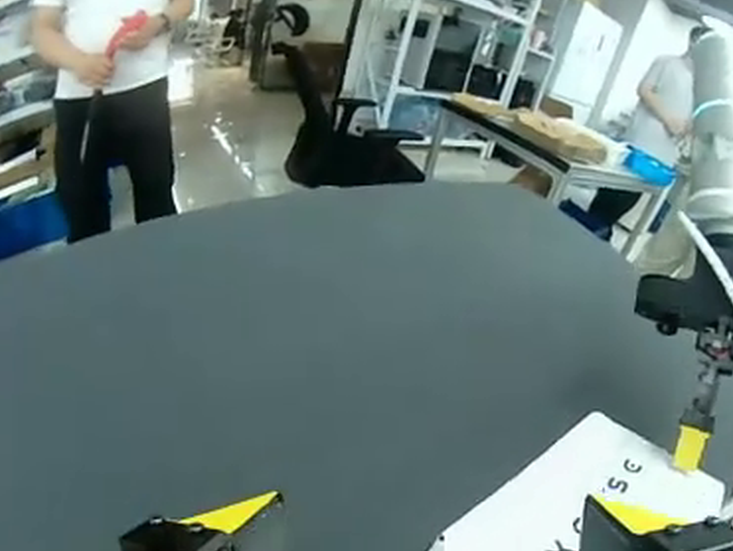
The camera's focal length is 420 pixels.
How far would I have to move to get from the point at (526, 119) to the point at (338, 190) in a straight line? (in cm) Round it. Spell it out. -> One hundred nineteen centimetres.
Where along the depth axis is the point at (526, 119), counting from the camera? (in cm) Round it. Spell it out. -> One hundred fifty-three centimetres.
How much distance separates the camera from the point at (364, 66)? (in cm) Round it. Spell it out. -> Three hundred two centimetres.
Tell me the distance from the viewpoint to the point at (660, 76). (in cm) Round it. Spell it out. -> One hundred sixty-four centimetres.
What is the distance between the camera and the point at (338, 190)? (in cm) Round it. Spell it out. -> Sixty-nine centimetres.
